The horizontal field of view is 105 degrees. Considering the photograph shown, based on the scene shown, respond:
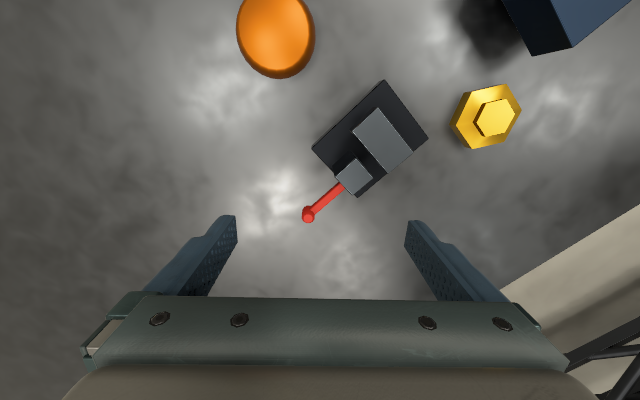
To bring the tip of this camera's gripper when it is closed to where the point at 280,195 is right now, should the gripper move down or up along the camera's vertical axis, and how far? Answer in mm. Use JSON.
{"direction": "up", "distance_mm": 29}

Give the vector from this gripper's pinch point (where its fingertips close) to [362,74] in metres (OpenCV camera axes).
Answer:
(0.063, -0.211, 0.213)

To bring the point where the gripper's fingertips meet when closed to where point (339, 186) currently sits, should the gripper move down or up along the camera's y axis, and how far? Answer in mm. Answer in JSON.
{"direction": "up", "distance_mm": 38}

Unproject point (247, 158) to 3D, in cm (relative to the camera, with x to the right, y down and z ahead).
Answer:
(-12.3, -7.0, 41.9)

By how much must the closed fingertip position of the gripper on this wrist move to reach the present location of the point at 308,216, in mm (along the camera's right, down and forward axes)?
(-16, 1, 160)

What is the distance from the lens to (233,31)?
1.157 ft

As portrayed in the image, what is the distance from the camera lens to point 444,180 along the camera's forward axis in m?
0.438

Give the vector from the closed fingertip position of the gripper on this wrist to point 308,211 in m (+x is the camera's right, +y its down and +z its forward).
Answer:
(-0.017, -0.005, 0.162)

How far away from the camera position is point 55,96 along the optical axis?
0.380 metres

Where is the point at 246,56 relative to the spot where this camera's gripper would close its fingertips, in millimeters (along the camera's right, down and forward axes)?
(-103, -219, 179)

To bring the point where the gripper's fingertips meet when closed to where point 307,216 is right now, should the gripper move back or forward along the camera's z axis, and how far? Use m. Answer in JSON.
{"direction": "forward", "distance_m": 0.160}

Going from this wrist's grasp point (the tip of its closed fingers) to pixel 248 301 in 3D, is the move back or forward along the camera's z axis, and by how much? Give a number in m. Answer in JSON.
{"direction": "back", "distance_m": 0.091}

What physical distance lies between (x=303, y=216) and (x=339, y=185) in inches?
2.44

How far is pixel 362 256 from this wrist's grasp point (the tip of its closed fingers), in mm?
353

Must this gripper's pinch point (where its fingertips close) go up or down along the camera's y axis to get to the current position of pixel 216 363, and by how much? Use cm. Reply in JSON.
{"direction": "down", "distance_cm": 1.7}

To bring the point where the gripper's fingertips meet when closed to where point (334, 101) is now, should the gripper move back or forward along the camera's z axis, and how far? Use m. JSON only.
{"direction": "forward", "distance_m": 0.226}

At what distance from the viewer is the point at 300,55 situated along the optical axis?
1.112 ft

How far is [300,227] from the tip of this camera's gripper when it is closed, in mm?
309
